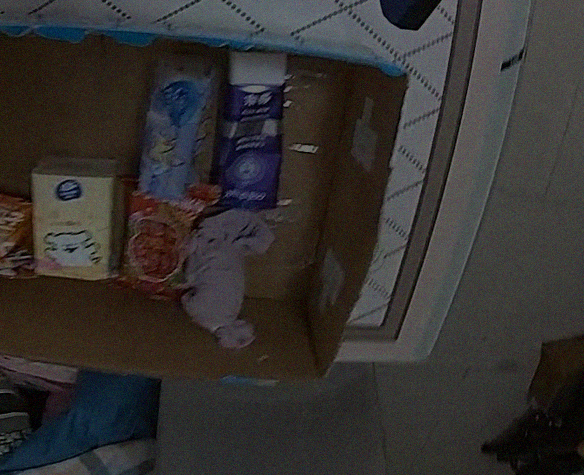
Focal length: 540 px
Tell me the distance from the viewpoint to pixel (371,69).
About 35.6 cm
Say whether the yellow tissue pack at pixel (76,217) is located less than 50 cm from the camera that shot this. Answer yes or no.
Yes
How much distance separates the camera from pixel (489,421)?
About 173.1 cm
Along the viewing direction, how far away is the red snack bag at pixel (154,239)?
About 41.6 cm
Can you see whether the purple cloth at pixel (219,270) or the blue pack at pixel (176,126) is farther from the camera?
The purple cloth
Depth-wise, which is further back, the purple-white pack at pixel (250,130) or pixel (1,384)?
Pixel (1,384)
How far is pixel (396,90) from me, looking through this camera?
About 32.0 cm
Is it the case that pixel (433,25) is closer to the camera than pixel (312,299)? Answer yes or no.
Yes
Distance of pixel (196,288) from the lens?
About 41.2 cm
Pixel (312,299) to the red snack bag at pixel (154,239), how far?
About 14.5 cm
